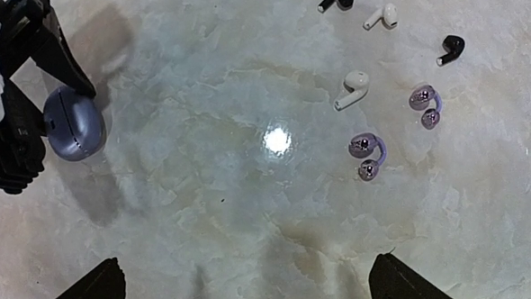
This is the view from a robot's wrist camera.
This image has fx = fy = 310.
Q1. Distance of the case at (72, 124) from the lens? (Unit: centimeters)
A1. Approx. 20.4 centimeters

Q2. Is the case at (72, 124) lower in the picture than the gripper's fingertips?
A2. No

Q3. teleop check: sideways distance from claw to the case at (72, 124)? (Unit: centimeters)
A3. 12.8 centimeters left

